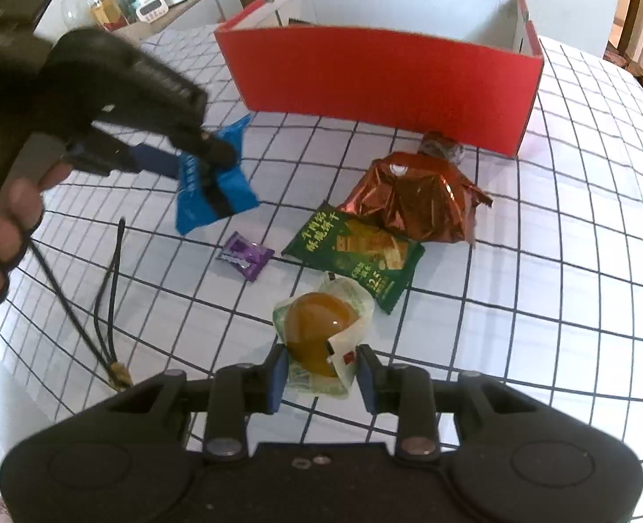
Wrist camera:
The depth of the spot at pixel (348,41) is 20.5 cm.
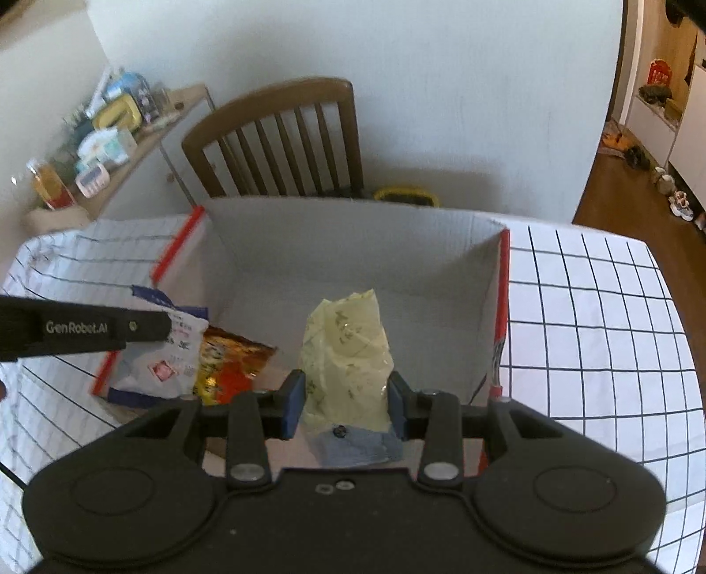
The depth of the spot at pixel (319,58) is 73.1 cm.
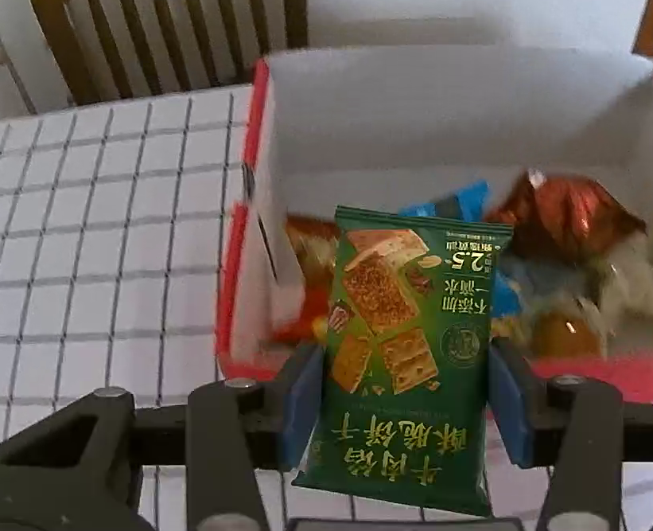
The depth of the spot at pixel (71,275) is 41.3 cm.
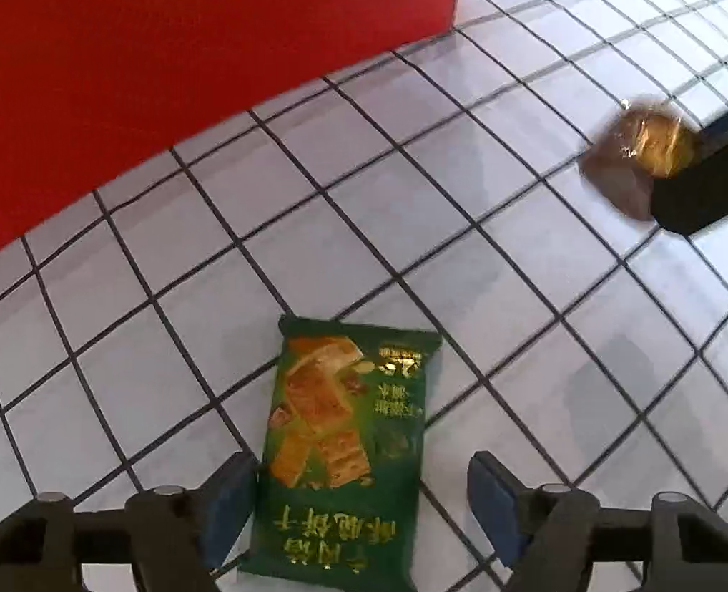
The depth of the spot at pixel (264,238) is 19.5 cm.
